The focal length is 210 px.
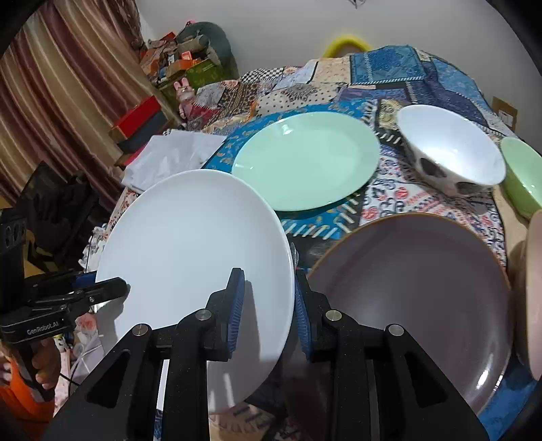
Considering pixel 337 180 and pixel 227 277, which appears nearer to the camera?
pixel 227 277

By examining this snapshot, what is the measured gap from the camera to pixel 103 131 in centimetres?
107.2

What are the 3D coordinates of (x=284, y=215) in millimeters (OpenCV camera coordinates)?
(19, -10, 206)

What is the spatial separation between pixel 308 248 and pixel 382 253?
64mm

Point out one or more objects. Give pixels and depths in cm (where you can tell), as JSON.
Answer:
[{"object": "white spotted bowl", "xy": [451, 149]}, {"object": "large white plate", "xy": [190, 258], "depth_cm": 15.2}, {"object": "green bowl", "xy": [523, 176]}, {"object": "mauve plate", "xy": [413, 292], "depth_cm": 11.6}, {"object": "mint green plate", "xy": [305, 159], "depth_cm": 24.5}, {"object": "folded white cloth", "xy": [169, 156], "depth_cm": 66.2}]

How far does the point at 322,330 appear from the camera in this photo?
0.071m

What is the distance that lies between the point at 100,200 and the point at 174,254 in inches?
64.99

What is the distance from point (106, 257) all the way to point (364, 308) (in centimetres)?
23.0

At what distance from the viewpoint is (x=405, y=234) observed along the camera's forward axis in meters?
0.133

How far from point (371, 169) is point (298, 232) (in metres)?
0.098

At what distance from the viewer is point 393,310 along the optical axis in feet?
0.382

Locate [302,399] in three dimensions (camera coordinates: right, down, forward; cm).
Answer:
(2.4, 11.0, 9.8)

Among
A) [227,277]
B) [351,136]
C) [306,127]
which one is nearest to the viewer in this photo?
[227,277]

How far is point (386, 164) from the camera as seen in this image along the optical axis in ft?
0.642

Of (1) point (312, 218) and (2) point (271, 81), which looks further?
(2) point (271, 81)

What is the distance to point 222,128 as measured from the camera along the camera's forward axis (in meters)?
0.691

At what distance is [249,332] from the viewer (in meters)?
0.109

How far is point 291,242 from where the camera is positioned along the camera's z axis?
0.188m
